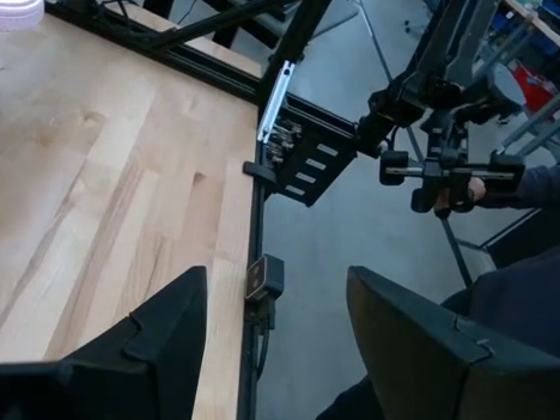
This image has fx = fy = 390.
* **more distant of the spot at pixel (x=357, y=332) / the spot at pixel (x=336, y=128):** the spot at pixel (x=336, y=128)
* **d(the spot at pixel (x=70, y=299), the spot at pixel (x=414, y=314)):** 37 cm
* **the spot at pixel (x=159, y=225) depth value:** 47 cm
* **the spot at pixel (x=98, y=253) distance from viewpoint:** 40 cm
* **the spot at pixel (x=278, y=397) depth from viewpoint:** 137 cm
